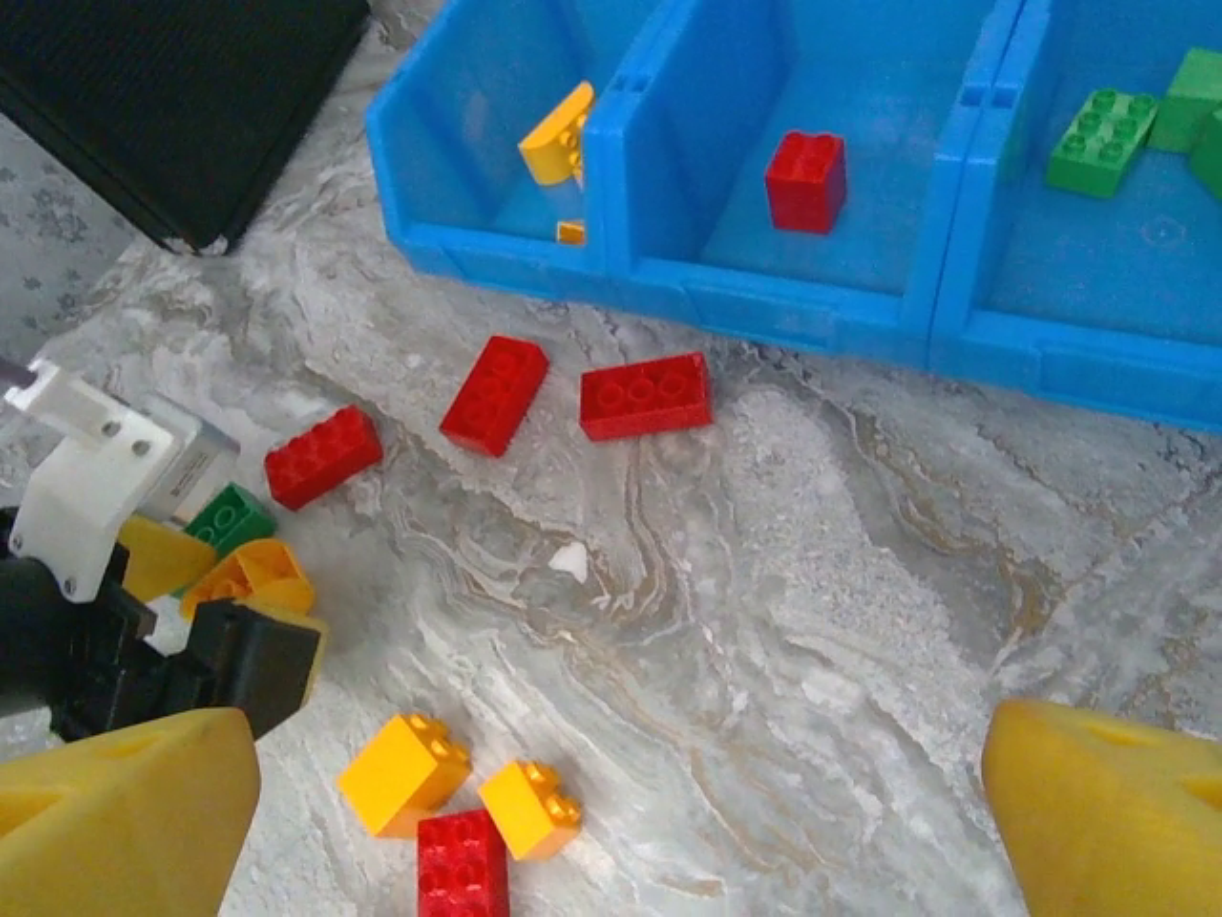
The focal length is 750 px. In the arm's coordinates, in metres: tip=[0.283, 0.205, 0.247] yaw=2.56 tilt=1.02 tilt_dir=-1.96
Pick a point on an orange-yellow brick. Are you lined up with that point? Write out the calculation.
Orange-yellow brick: at (405, 774)
Where the gripper would land if lowered vertically: (806, 852)
Error right in the picture ~ -0.155 m
Error up in the picture ~ 0.032 m
Picture right, in the arm's axes = (cos(yaw), sin(yaw)) = (cos(2.56), sin(2.56)) = (-0.836, 0.549)
Picture up, in the arm's axes = (-sin(yaw), cos(yaw)) = (-0.549, -0.836)
Move = error right * picture right + error up * picture up = -0.155 * (-0.836, 0.549) + 0.032 * (-0.549, -0.836) = (0.112, -0.112) m
Target = tip + move = (0.283, 0.205) + (0.112, -0.112) = (0.395, 0.093) m
Distance to move = sqrt(0.112**2 + (-0.112)**2) = 0.158 m
Lined up (within 0.02 m)? 0.158 >= 0.02, so no
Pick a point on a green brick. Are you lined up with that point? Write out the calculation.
Green brick: at (1093, 157)
Where the gripper would land if lowered vertically: (806, 852)
Error right in the picture ~ 0.179 m
Error up in the picture ~ 0.284 m
Picture right, in the arm's axes = (cos(yaw), sin(yaw)) = (cos(2.56), sin(2.56)) = (-0.836, 0.549)
Picture up, in the arm's axes = (-sin(yaw), cos(yaw)) = (-0.549, -0.836)
Move = error right * picture right + error up * picture up = 0.179 * (-0.836, 0.549) + 0.284 * (-0.549, -0.836) = (-0.306, -0.139) m
Target = tip + move = (0.283, 0.205) + (-0.306, -0.139) = (-0.023, 0.066) m
Distance to move = sqrt((-0.306)**2 + (-0.139)**2) = 0.336 m
Lined up (within 0.02 m)? 0.336 >= 0.02, so no
